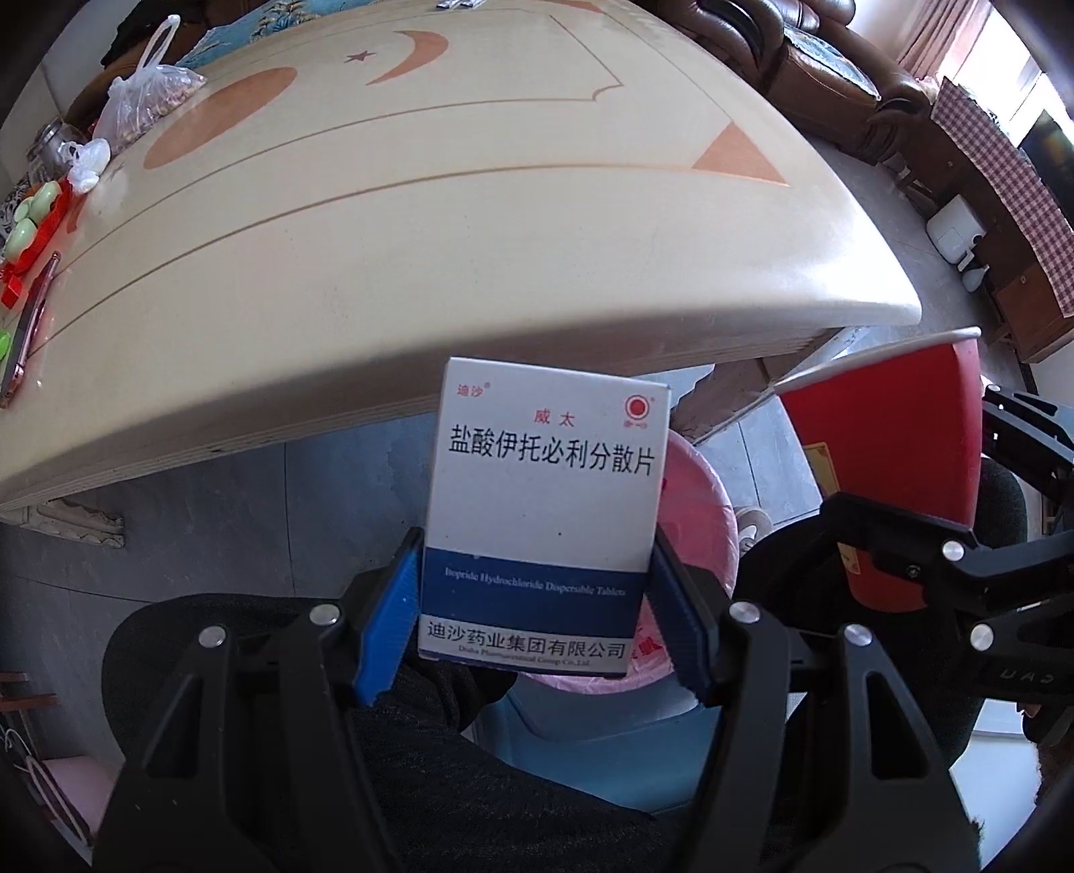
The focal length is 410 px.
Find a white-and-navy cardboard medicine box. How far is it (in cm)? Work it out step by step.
Position in the image: (544, 511)
Opposite edges: (428, 507), (655, 533)
Size in pixels = sqrt((655 - 428)^2 + (533 - 507)^2) = 228 px
True size ≈ 6.0 cm
Depth = focal length * true size / size in pixels = 410 * 6.0 / 228 = 10.8 cm
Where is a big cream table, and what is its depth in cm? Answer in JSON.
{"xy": [470, 222], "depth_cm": 19.7}
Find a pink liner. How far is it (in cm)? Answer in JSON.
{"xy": [699, 497], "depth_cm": 39.0}
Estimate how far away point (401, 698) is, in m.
0.21
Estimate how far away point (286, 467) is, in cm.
60.1
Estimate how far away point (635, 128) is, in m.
0.24
